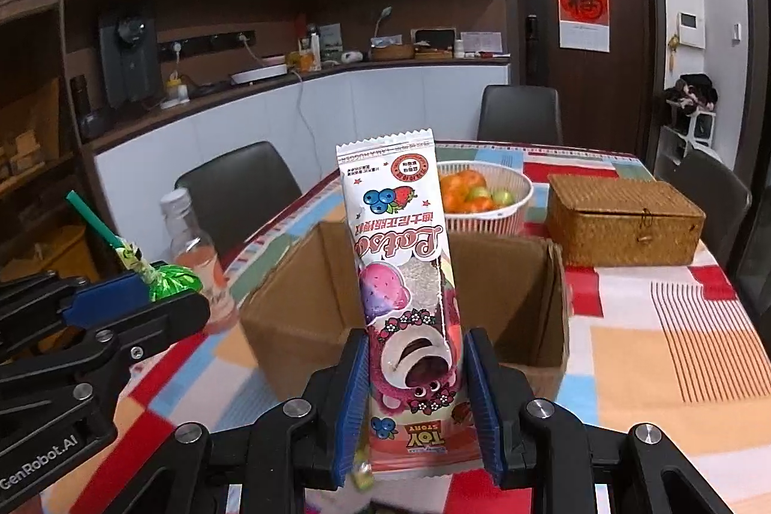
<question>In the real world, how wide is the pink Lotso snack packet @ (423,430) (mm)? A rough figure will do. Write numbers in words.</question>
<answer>Twenty-nine millimetres.</answer>
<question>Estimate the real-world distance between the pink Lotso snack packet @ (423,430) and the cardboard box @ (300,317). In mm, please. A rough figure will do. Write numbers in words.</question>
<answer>Two hundred fifty-nine millimetres.</answer>
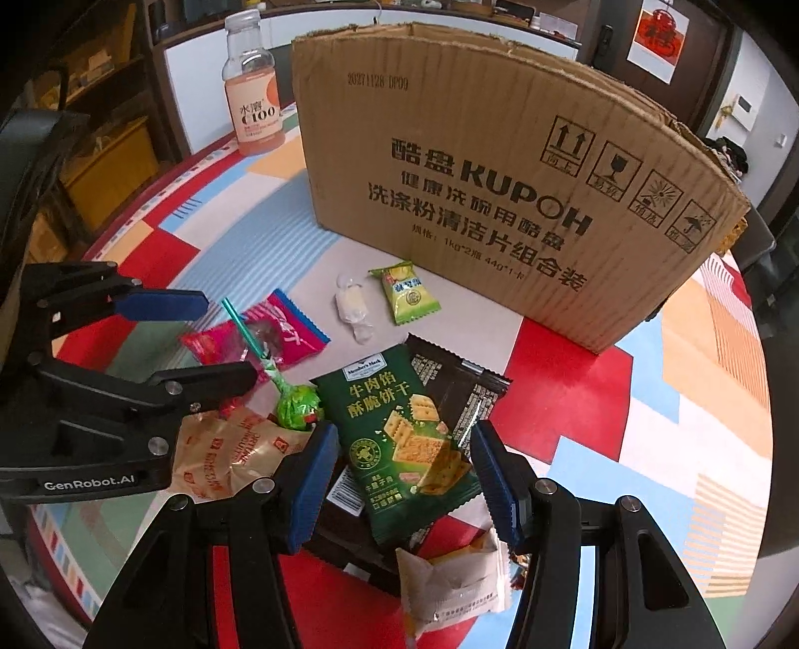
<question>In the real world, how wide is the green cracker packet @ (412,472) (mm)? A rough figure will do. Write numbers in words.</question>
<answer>Forty-five millimetres.</answer>
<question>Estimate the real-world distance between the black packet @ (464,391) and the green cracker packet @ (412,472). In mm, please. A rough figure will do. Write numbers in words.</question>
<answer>Fifty-one millimetres.</answer>
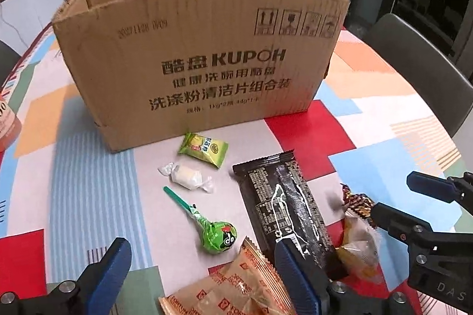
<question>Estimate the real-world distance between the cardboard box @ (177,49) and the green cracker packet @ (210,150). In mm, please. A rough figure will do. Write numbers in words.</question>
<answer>Ninety-five millimetres.</answer>
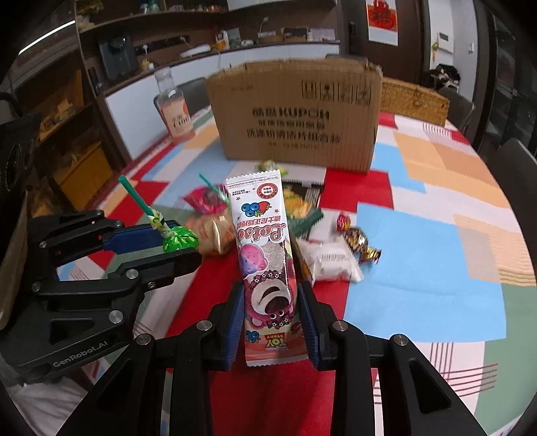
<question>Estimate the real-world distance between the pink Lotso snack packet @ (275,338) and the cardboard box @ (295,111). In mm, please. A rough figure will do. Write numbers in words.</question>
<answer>Two hundred forty-four millimetres.</answer>
